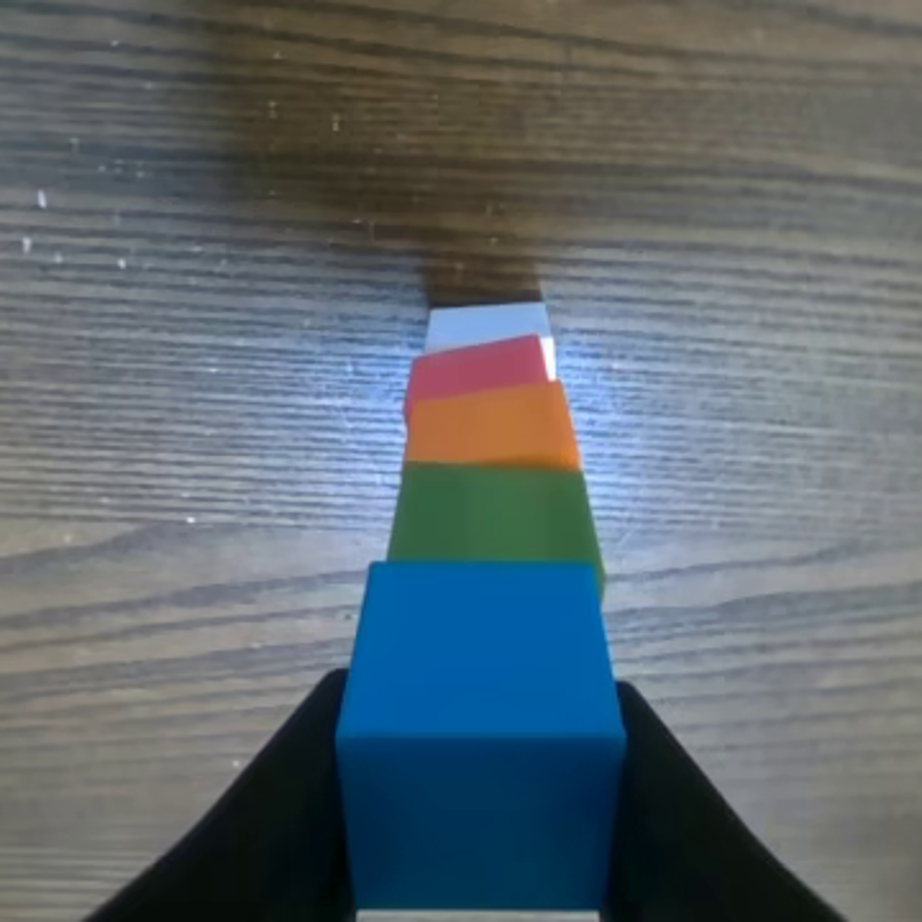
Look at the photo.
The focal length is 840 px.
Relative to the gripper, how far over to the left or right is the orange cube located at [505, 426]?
4 mm right

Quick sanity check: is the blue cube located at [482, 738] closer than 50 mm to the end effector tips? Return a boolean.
true

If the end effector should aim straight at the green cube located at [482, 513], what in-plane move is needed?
0 mm right, 17 mm up

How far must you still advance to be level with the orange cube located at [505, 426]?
about 44 mm

